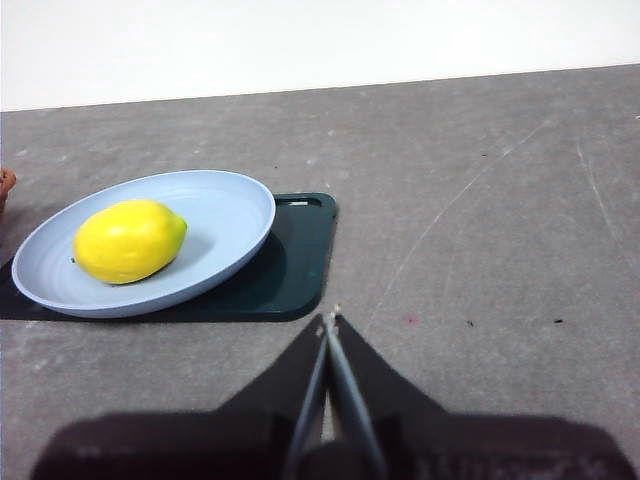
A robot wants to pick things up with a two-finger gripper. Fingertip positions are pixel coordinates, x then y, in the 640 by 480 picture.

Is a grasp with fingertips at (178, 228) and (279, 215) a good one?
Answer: Yes

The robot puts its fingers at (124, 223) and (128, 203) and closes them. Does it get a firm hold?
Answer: Yes

